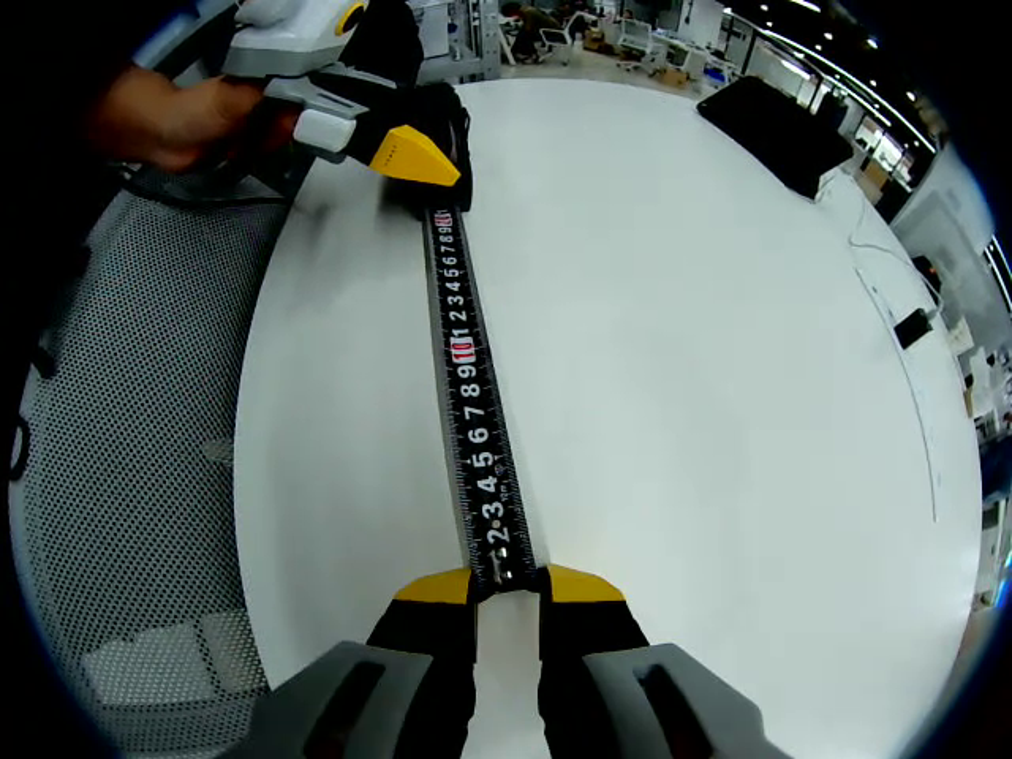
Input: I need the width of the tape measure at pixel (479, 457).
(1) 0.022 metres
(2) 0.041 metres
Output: 1
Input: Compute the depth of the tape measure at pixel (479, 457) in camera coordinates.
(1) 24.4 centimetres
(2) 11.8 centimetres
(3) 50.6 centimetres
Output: 2
